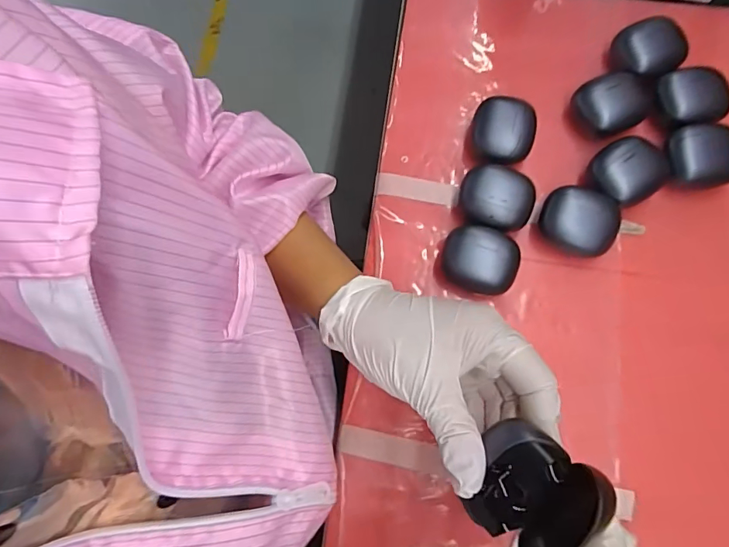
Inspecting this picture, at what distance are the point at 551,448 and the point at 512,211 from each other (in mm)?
194

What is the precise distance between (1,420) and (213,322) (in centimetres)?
8.3

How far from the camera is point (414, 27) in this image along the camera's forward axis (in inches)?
16.71

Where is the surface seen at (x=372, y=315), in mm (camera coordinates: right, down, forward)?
(4, 23, 240)

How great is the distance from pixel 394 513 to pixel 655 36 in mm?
435

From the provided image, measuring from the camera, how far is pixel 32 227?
4.66 inches

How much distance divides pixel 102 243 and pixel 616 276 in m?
0.352

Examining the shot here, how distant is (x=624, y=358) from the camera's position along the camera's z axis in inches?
13.46

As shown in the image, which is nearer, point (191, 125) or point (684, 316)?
point (191, 125)

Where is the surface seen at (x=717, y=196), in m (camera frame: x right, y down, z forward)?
(0.279, -0.061, 0.353)

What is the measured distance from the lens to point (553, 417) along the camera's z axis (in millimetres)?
215

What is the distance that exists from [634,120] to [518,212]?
130mm

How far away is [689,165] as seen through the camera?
353 mm

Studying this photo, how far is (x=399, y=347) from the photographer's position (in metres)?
0.226

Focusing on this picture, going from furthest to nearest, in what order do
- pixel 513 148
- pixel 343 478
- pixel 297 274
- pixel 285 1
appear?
pixel 285 1 → pixel 513 148 → pixel 343 478 → pixel 297 274

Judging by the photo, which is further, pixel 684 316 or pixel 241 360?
pixel 684 316

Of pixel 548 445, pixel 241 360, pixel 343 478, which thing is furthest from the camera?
pixel 343 478

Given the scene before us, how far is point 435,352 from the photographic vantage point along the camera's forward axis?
0.222 m

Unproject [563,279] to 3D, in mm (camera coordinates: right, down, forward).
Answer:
(158, 5, 355)

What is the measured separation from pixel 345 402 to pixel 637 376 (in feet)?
0.728

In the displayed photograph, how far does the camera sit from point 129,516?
205 millimetres

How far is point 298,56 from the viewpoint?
6.361 feet

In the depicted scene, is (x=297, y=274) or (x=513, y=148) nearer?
(x=297, y=274)
